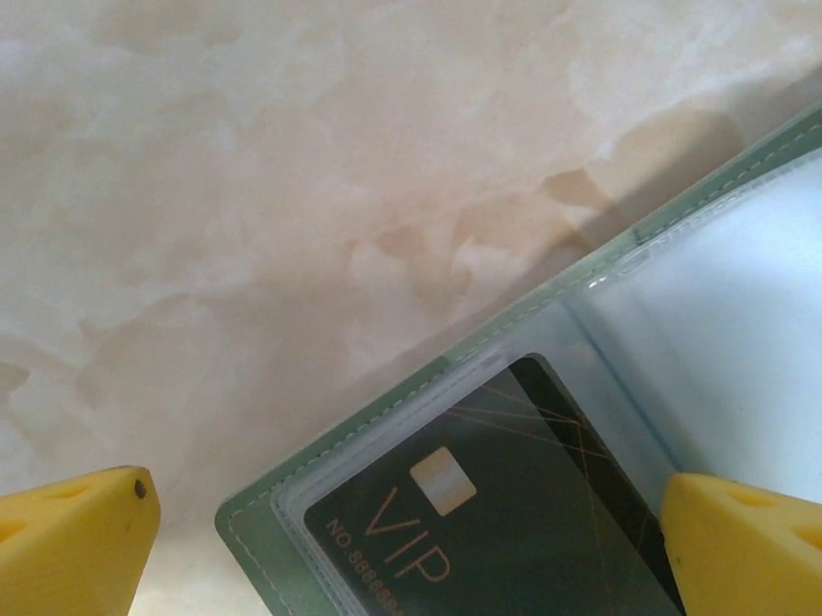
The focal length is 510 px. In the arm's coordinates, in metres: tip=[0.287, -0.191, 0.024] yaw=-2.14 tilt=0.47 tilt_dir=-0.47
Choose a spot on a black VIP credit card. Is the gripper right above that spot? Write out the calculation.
Black VIP credit card: pixel (501, 512)
Going straight down, the gripper lands at: (407, 490)
Offset right in the image ~ 0.017 m
Offset up in the image ~ -0.003 m
Image right, in the arm's axes = (cos(yaw), sin(yaw)) = (cos(-2.14), sin(-2.14)) = (-0.539, -0.842)
Image up, in the arm's axes = (-sin(yaw), cos(yaw)) = (0.842, -0.539)
Move = offset right * image right + offset up * image up = 0.017 * (-0.539, -0.842) + (-0.003) * (0.842, -0.539) = (-0.012, -0.013) m
New position = tip + move = (0.287, -0.191) + (-0.012, -0.013) = (0.275, -0.204) m
Distance to move = sqrt((-0.012)**2 + (-0.013)**2) = 0.018 m
Lined up (within 0.02 m)? 0.018 < 0.02, so yes
